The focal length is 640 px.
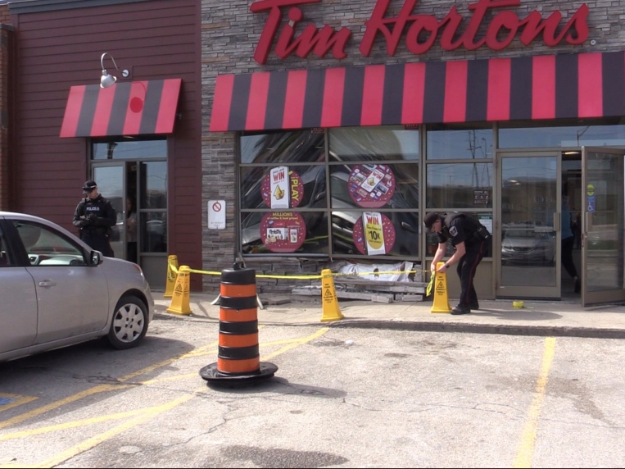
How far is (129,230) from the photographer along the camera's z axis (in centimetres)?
1265

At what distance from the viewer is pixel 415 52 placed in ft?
34.3

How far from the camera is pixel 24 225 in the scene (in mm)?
6733

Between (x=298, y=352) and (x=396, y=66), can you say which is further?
(x=396, y=66)

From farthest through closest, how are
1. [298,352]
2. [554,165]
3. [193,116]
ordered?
[193,116], [554,165], [298,352]

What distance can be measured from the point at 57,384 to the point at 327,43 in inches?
278

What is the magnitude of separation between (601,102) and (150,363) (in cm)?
727

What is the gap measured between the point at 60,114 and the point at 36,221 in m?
6.87

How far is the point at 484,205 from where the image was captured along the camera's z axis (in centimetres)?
1043

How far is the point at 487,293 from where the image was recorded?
34.1 ft

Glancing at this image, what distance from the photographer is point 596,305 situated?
9.62 m

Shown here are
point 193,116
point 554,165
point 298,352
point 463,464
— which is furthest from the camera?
point 193,116

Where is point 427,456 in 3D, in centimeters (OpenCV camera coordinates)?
(76, 148, 425)

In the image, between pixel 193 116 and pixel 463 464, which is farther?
pixel 193 116

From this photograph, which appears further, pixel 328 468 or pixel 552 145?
pixel 552 145

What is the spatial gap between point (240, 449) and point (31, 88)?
11.1m

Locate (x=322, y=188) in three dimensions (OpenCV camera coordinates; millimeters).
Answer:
(177, -817, 11372)

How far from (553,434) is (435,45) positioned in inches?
296

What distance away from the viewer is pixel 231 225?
38.8 feet

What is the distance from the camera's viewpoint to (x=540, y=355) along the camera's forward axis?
23.3 ft

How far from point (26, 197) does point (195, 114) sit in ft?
13.5

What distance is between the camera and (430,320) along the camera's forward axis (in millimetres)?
8726

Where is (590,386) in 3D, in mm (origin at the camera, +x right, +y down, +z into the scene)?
(2599, 1424, 5872)
